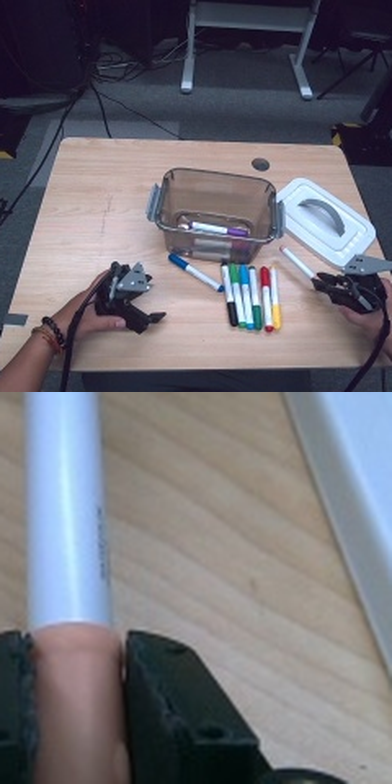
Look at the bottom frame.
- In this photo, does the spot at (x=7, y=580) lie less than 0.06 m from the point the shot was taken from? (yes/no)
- No
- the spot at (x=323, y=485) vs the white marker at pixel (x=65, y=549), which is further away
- The spot at (x=323, y=485)
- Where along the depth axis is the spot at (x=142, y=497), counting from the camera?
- 0.169 m
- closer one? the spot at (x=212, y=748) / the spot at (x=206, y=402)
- The spot at (x=212, y=748)
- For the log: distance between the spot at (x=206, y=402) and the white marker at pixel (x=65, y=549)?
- 0.096 m
